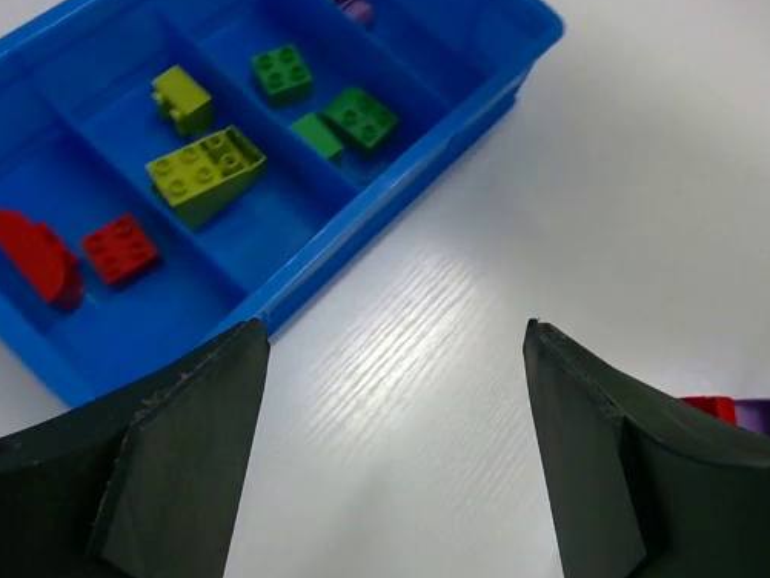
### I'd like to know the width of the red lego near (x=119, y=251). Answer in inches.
Maybe 1.3 inches.

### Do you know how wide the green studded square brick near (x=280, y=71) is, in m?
0.033 meters

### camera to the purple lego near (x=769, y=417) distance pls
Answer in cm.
Maybe 34.7 centimeters.

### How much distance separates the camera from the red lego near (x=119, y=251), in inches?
Approximately 13.5 inches.

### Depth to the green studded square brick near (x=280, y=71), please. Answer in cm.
Estimated at 39.9 centimeters.

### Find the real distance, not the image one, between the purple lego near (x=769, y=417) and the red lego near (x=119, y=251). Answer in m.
Close to 0.387 meters.

